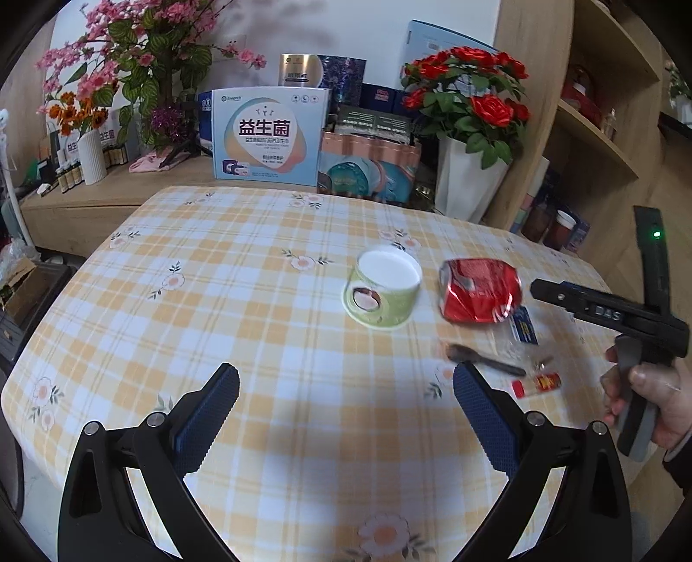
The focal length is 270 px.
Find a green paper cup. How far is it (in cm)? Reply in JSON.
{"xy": [380, 291], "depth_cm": 25.1}
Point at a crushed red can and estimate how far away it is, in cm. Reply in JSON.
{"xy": [479, 289], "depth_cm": 28.2}
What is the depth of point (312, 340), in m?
0.254
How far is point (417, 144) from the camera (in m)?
0.480
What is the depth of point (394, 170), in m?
0.480
